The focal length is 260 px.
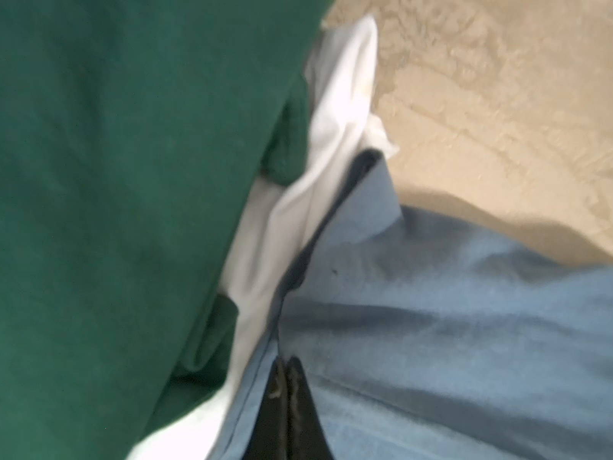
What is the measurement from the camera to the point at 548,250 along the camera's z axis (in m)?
0.150

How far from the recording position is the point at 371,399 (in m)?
0.122

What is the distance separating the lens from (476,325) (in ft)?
0.422

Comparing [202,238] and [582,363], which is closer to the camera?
[202,238]

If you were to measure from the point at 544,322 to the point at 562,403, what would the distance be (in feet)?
0.115

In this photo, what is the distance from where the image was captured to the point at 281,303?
115mm

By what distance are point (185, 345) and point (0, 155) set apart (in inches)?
3.56

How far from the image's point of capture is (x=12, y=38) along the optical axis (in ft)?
0.271

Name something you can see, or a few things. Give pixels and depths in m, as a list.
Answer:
- white t-shirt (346, 100): 0.102 m

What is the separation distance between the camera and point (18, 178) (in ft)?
0.267

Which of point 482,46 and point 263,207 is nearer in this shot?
point 263,207

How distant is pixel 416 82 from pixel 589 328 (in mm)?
147

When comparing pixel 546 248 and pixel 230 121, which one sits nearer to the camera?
pixel 230 121

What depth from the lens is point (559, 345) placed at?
136mm

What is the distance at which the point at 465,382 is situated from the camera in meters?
0.128

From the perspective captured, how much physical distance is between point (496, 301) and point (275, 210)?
109mm

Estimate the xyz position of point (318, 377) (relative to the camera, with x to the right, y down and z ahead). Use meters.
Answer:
(0.005, 0.061, 0.116)

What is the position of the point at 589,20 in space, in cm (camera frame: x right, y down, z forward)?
(16.8, -11.7, 16.5)
